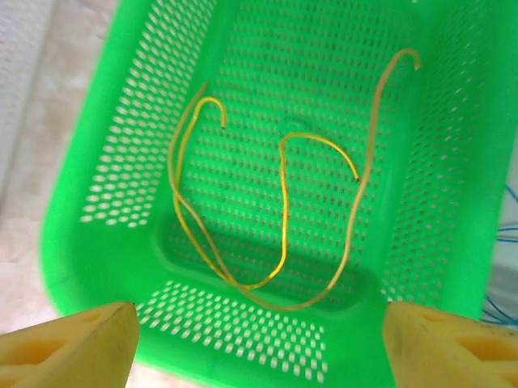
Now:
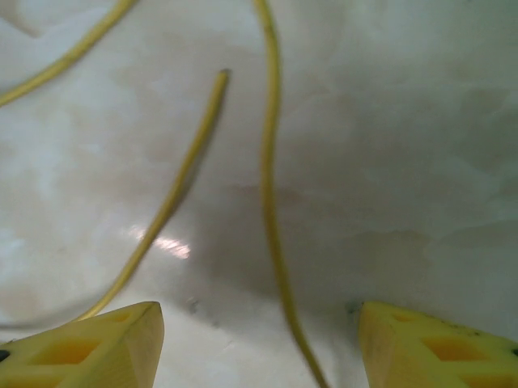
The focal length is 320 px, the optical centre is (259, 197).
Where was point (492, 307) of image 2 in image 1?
out of view
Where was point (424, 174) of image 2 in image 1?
out of view
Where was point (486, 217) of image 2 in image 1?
out of view
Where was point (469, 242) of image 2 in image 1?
out of view
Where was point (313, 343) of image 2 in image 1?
out of view
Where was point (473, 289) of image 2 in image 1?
out of view
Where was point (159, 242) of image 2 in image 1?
out of view
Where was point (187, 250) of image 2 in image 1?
out of view
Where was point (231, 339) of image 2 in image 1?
out of view
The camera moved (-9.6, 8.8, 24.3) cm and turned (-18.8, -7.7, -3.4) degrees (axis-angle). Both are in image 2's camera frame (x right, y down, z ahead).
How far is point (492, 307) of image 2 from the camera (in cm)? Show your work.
Match in image 1: out of view, so can't triangulate
Depth by eye ≈ 8.6 cm
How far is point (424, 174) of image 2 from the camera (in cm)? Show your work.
Match in image 1: out of view, so can't triangulate
Depth by eye ≈ 8.4 cm
